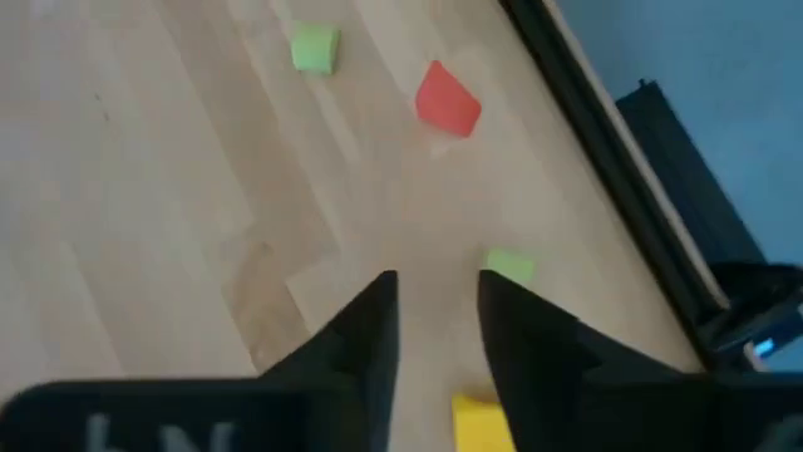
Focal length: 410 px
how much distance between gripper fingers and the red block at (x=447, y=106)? 230 millimeters
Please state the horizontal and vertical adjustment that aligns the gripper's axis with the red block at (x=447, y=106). Right: 25 millimeters, up: 31 millimeters
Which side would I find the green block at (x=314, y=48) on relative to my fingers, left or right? Left
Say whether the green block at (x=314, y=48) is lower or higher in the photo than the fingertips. Higher
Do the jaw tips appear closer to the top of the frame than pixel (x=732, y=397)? Yes
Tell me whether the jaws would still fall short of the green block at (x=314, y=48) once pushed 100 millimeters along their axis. Yes
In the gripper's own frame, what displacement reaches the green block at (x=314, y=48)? Left: 75 millimeters, up: 73 millimeters, forward: 238 millimeters
